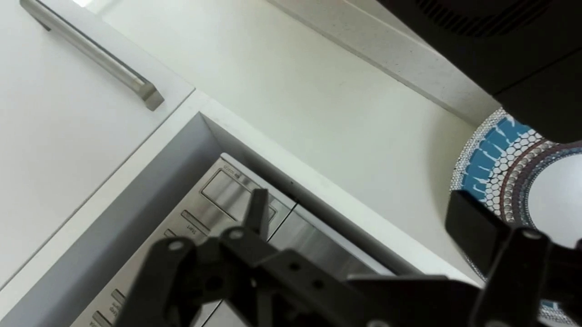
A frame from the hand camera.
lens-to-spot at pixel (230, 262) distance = 110 millimetres
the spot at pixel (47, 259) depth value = 283 millimetres
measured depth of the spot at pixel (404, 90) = 765 millimetres
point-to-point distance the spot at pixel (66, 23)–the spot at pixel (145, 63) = 81 millimetres
